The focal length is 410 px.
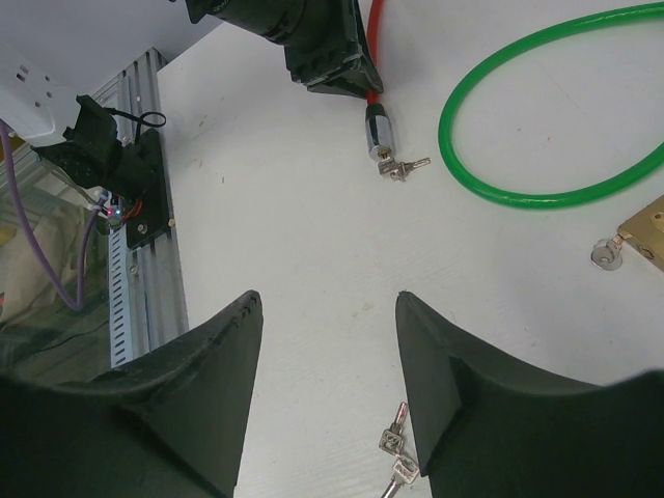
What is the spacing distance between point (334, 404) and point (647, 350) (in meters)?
0.24

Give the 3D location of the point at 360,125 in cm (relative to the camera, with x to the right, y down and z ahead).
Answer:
(3.0, -14.1, 45.0)

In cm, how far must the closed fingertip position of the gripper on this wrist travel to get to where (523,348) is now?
21.9

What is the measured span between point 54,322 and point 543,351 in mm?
809

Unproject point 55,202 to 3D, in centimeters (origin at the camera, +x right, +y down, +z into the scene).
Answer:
(-63.8, -11.2, 91.7)

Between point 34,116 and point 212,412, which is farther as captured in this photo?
point 34,116

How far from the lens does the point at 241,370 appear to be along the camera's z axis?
0.11 meters

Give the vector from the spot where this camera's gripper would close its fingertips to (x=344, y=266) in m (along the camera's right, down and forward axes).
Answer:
(0.013, -0.004, 0.247)

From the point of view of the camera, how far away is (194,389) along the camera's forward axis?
7.4 centimetres

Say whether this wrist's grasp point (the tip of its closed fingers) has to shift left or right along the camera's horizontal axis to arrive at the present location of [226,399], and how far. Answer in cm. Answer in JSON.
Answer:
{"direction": "left", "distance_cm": 2.4}

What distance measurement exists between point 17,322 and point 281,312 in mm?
716

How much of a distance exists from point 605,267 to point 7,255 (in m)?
1.14

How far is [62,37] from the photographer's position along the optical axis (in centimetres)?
67.4

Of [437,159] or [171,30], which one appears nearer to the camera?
[437,159]

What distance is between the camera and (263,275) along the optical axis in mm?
435

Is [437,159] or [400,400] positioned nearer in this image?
[400,400]

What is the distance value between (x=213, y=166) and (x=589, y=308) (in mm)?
451

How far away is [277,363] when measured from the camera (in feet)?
1.28

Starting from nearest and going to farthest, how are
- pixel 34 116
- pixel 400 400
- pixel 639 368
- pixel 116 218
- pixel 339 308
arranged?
pixel 639 368 < pixel 400 400 < pixel 339 308 < pixel 34 116 < pixel 116 218

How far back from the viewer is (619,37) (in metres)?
0.35

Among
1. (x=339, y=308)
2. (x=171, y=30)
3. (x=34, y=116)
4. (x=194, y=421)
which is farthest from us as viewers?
(x=171, y=30)

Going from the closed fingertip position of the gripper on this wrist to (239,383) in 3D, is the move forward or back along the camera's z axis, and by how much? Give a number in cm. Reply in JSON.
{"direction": "back", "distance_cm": 4.0}

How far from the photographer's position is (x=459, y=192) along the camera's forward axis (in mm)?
371

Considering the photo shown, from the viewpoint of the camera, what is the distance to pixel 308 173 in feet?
1.50

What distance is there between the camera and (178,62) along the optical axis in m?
0.67

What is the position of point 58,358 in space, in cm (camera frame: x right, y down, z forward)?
(-47.5, 18.4, 69.0)

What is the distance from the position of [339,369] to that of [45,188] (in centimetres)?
84.9
